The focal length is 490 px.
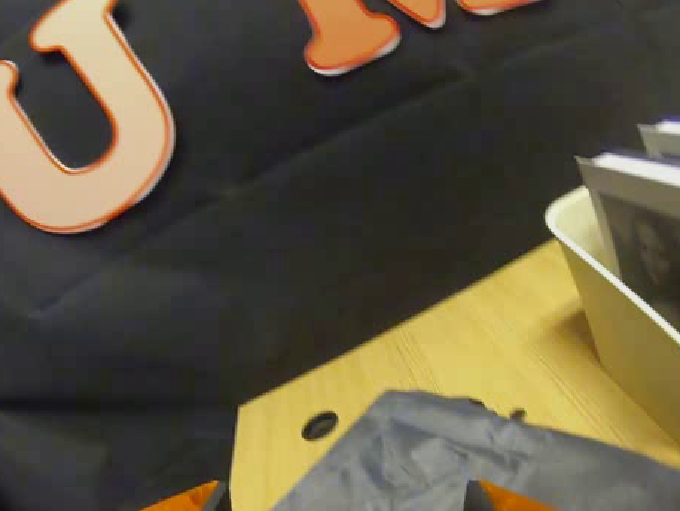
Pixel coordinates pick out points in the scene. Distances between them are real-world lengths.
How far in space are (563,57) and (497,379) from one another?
52.2 cm

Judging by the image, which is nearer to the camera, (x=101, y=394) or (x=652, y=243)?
(x=652, y=243)

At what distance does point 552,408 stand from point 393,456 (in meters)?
0.185

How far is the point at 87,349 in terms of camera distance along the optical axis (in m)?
0.619

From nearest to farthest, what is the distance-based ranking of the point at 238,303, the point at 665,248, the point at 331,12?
the point at 665,248 → the point at 331,12 → the point at 238,303

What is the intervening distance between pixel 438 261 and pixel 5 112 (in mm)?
656

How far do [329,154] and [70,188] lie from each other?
33.1 cm

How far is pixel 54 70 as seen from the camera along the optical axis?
48.2 centimetres

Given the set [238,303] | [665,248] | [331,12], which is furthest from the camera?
[238,303]

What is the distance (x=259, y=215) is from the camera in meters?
0.596

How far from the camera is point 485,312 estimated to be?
668 millimetres

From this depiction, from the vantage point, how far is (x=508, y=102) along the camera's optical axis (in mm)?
601

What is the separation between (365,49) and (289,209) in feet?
0.807

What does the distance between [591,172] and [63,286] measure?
2.116 feet

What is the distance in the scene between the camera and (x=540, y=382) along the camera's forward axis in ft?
1.657

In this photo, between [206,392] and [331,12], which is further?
[206,392]

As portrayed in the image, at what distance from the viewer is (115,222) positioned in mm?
558

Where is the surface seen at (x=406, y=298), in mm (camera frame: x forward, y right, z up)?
(707, 101, -73)

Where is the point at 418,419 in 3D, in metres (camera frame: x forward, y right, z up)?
(0.480, 0.086, -0.200)

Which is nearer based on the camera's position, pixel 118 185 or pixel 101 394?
pixel 118 185

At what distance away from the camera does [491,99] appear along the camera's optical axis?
0.595 m

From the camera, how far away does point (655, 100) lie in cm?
61.8

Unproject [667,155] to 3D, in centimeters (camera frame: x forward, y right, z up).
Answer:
(35.1, 29.6, 11.0)
